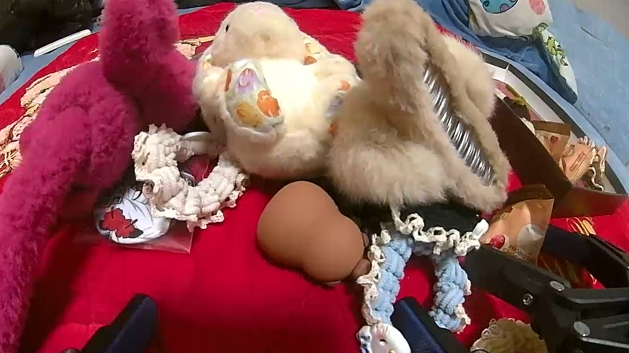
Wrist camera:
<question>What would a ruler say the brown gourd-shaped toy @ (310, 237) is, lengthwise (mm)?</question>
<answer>Roughly 45 mm.</answer>
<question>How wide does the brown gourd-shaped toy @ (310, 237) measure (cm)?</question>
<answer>Roughly 3.0 cm.</answer>
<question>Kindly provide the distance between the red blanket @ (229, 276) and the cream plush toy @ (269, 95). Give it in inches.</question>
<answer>Roughly 2.9 in.</answer>
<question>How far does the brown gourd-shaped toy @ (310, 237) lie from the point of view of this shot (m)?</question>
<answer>Roughly 0.101 m.</answer>
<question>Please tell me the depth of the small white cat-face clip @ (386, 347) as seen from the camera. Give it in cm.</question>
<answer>Roughly 8.3 cm.</answer>
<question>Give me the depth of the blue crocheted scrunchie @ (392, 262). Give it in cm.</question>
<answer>Roughly 9.7 cm.</answer>
